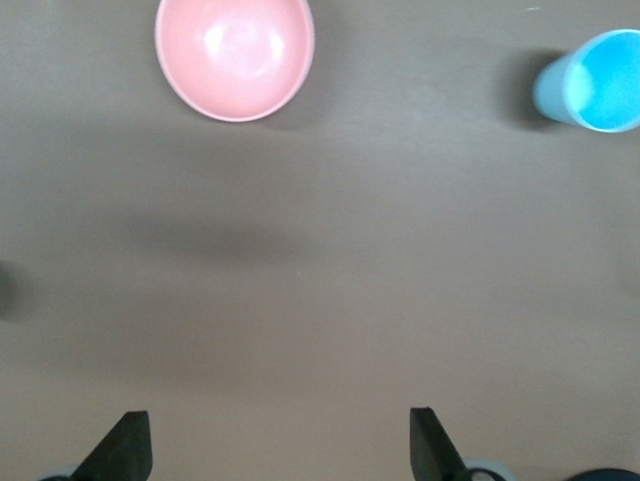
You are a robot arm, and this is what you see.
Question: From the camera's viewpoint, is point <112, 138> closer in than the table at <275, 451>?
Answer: yes

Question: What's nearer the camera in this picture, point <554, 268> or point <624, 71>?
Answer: point <624, 71>

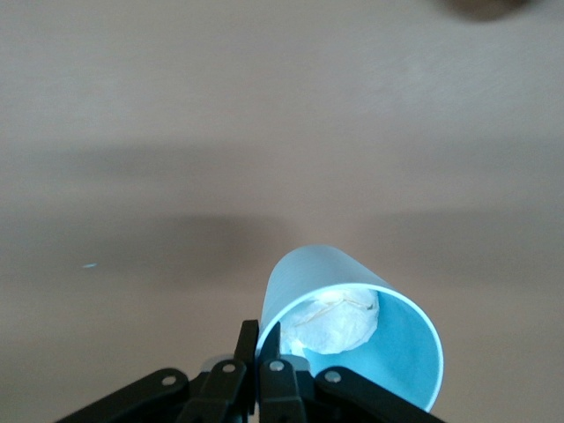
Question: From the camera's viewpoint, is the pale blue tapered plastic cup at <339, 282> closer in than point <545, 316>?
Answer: yes

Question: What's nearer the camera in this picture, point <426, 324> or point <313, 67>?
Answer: point <426, 324>

